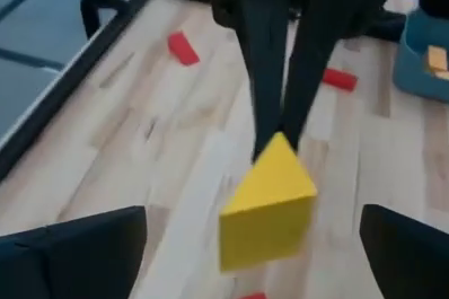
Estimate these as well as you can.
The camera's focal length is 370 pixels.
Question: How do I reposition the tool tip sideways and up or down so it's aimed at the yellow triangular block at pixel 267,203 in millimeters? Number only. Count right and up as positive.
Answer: (+4, +6)

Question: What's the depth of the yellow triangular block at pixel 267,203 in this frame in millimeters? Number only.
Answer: 108

